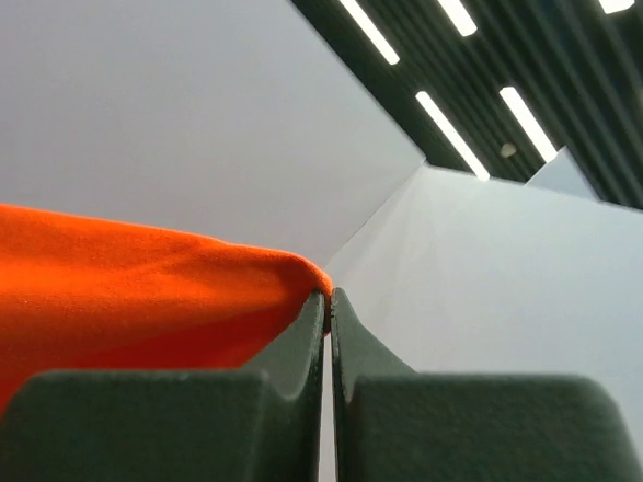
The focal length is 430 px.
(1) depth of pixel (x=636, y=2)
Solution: 2.35 m.
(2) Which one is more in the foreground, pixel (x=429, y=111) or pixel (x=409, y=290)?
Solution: Pixel (x=409, y=290) is closest.
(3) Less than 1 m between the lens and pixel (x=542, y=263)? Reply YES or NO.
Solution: YES
